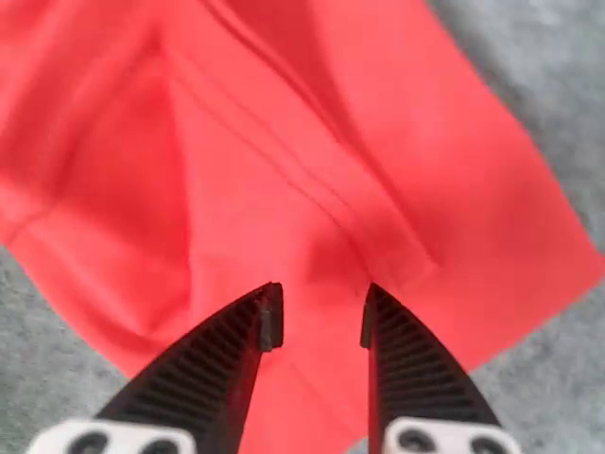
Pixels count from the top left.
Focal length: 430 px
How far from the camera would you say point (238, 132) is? Roughly 5 inches
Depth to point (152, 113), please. Roughly 5 inches
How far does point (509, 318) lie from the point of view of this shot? Roughly 6 inches
